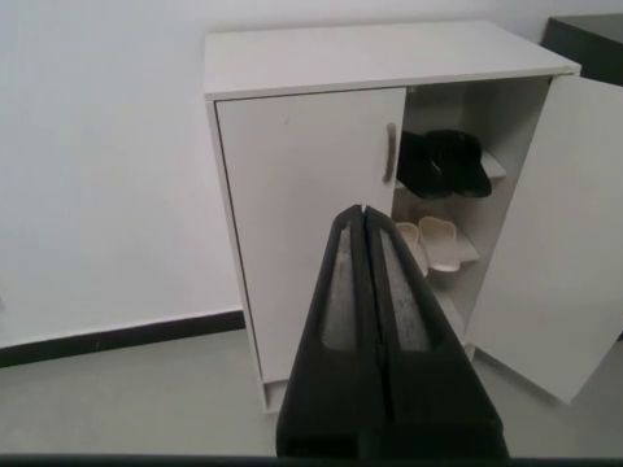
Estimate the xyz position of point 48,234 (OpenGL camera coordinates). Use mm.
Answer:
(-513, -1, -853)

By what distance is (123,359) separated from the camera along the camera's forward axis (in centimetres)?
105.4

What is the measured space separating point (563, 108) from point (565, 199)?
13.5 cm

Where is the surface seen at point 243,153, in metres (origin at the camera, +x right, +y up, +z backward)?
(-0.081, 0.095, -0.515)

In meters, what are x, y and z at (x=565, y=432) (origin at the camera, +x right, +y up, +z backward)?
(0.577, -0.454, -0.940)

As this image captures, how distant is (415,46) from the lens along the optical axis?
59.7 cm

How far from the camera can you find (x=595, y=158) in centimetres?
56.9

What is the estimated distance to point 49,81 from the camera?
683 mm

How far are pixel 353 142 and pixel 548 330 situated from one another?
1.674 feet

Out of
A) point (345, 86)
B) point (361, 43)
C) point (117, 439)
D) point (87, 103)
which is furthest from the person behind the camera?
point (117, 439)

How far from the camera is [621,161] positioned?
546 millimetres

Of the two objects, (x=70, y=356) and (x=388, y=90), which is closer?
(x=388, y=90)

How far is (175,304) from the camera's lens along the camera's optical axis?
103.8 centimetres

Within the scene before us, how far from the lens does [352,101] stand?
50.6cm

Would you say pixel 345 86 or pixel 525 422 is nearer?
pixel 345 86

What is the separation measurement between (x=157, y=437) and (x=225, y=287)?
0.35 m

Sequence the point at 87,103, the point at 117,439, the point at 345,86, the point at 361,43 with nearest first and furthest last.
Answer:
the point at 345,86
the point at 361,43
the point at 87,103
the point at 117,439

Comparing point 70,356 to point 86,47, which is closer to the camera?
point 86,47

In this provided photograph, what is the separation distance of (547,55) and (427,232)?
15.39 inches

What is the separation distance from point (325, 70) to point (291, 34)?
190 mm

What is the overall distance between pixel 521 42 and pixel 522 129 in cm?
12.6

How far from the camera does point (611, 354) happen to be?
3.555ft

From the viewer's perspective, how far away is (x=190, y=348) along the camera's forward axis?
1.07 metres
